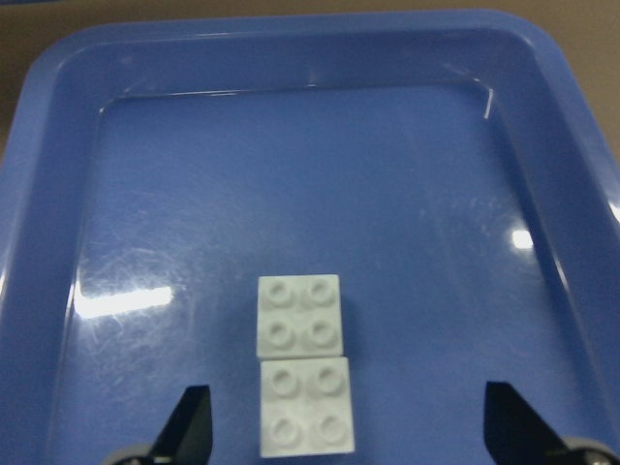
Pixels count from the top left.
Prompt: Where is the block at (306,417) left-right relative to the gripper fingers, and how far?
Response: That's 1.4 centimetres left.

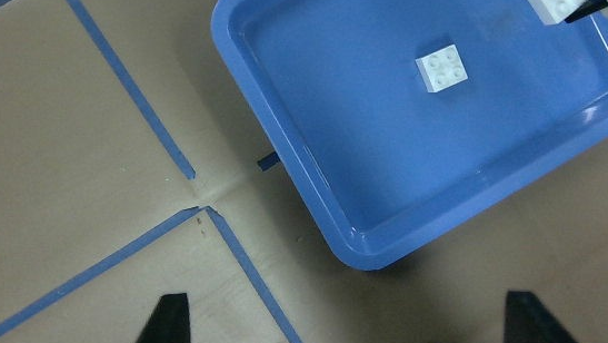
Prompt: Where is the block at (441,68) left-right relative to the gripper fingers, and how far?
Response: That's 10.2 centimetres right.

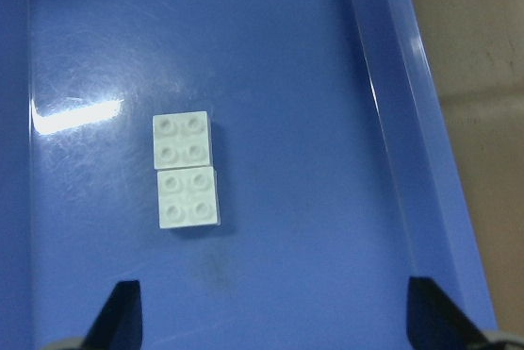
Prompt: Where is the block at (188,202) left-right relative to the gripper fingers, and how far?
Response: That's 4.1 centimetres left.

